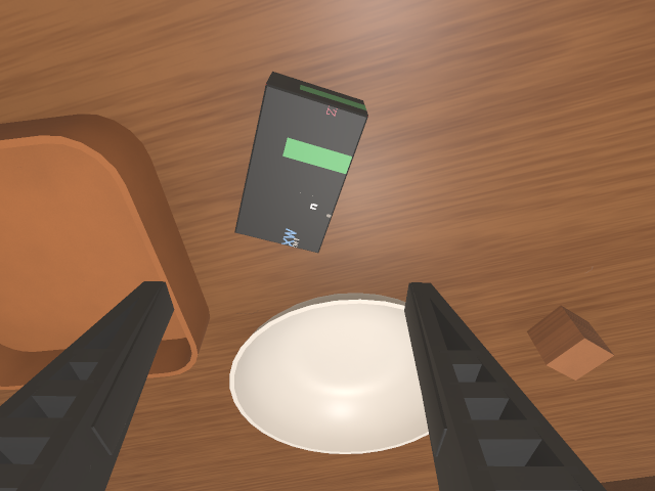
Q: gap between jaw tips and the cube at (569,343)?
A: I'd put it at 231mm.
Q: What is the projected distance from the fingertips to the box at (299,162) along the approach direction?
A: That'd be 95mm.
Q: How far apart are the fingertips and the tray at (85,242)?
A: I'd put it at 190mm.
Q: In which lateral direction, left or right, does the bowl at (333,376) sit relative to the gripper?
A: Pretty sure it's right.
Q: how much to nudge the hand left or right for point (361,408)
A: It's 37mm to the right.
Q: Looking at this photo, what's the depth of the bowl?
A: 307mm or so.
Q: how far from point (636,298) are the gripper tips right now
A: Something like 278mm.
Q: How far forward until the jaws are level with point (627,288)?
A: Approximately 121mm.
